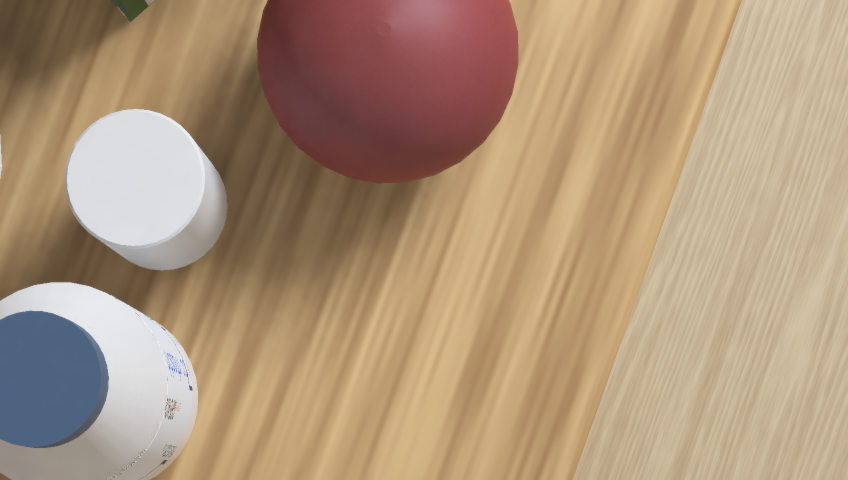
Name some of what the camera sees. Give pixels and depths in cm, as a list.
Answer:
- ball (388, 80): 64.8 cm

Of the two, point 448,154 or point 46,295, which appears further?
point 448,154

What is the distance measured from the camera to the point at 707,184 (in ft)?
5.014

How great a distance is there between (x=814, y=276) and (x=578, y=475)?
17.6 cm

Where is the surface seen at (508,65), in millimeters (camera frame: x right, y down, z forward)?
(21, -44, 667)

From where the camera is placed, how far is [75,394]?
58.6cm

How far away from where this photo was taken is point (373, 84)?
2.127 feet

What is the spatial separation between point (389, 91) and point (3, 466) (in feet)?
0.424

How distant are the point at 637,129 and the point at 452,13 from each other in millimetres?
81

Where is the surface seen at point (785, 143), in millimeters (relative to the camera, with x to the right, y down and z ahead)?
(207, -55, 1530)

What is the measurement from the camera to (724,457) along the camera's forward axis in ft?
4.964

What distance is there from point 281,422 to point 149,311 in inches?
1.81

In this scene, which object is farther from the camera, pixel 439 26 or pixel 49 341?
pixel 439 26

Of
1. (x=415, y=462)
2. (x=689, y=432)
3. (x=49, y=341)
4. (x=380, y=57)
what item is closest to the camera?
(x=49, y=341)

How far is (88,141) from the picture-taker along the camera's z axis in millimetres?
650

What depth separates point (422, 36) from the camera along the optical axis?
648 mm

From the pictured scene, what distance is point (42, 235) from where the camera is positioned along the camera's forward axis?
711 mm

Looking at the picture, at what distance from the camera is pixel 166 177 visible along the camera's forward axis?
649 mm
